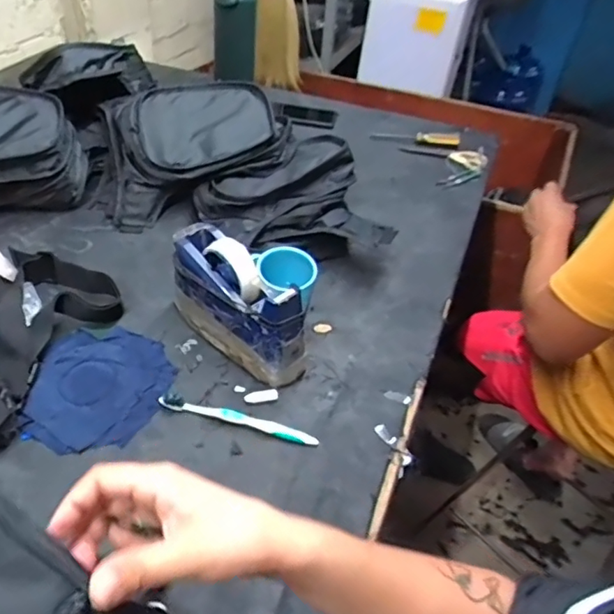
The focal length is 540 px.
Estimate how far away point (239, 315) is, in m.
0.62
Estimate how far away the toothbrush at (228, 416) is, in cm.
59.0
